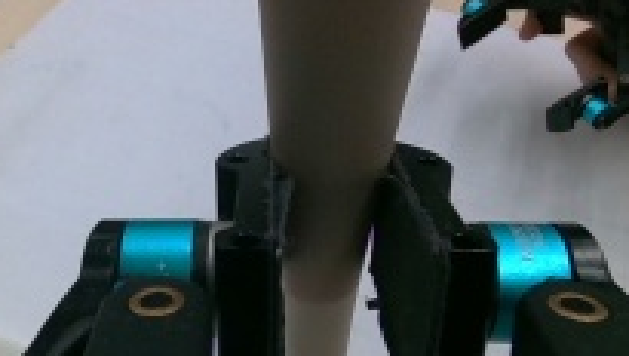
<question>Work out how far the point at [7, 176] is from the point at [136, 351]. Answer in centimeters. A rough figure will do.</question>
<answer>Around 42 cm, point to point.</answer>
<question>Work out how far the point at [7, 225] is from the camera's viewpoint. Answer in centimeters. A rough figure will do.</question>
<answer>That's 41 cm.</answer>
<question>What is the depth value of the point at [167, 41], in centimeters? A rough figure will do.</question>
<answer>Roughly 55 cm from the viewpoint.</answer>
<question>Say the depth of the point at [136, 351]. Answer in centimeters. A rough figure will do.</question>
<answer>Roughly 6 cm from the viewpoint.</answer>
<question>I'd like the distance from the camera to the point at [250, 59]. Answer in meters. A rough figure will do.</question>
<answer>The point at [250, 59] sits about 0.54 m away.</answer>
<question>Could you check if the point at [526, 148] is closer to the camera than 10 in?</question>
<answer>no</answer>
